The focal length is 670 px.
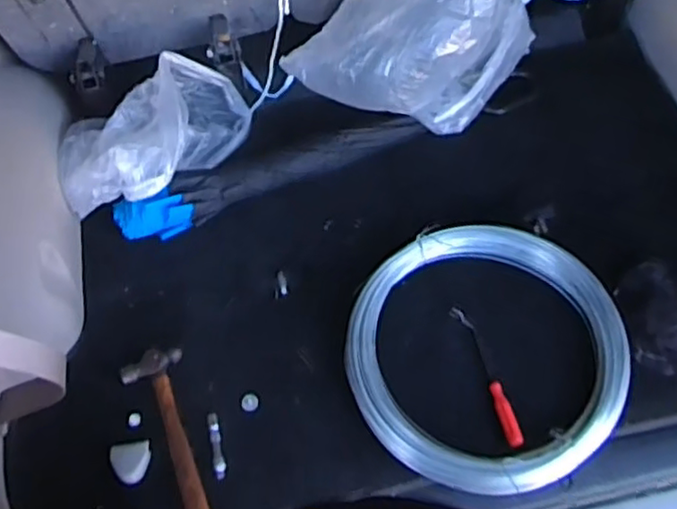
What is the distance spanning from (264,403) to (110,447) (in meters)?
0.240

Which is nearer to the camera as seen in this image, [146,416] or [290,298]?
[146,416]

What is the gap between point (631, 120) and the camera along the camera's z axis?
126.9cm

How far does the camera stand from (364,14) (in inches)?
45.50

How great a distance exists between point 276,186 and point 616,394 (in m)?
0.649

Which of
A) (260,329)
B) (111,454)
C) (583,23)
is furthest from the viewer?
(583,23)

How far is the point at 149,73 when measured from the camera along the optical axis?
1199mm

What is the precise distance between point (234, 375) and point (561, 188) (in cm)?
67.2

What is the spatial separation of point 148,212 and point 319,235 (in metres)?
0.296

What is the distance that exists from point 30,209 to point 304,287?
461 mm

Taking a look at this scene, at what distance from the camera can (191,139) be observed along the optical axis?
123.0 cm

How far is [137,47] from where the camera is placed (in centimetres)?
127.5

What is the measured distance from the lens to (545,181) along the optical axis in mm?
1236

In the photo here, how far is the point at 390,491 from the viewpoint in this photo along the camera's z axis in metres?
1.006

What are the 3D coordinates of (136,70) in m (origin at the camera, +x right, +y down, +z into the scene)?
(-0.362, -0.330, 1.206)

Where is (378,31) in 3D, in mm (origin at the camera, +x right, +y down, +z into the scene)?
(65, -366, 1106)

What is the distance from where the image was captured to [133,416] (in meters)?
1.047

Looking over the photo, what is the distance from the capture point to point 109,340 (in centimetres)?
111.2

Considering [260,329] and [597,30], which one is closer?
[260,329]

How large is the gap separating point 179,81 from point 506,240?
63.3 centimetres

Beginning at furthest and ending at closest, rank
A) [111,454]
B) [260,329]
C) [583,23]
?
1. [583,23]
2. [260,329]
3. [111,454]

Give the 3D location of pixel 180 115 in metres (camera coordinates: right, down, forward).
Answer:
(-0.267, -0.235, 1.137)

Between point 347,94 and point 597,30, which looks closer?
point 347,94
